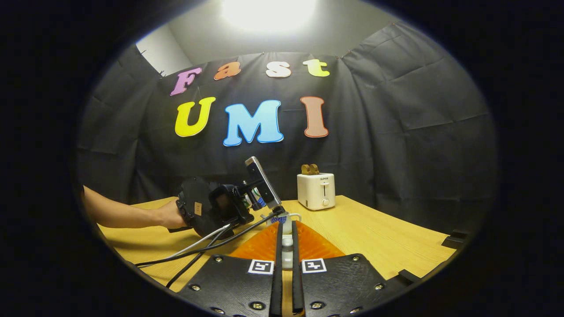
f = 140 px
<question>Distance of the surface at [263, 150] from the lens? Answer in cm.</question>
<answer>~79.3 centimetres</answer>
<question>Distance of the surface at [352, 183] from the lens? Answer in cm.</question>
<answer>~73.2 centimetres</answer>
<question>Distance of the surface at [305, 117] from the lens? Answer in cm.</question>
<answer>~82.3 centimetres</answer>
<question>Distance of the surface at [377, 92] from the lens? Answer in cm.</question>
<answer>~59.0 centimetres</answer>
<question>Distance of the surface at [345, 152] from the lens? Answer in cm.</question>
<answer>~77.8 centimetres</answer>
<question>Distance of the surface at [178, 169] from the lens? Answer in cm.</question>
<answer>~75.0 centimetres</answer>
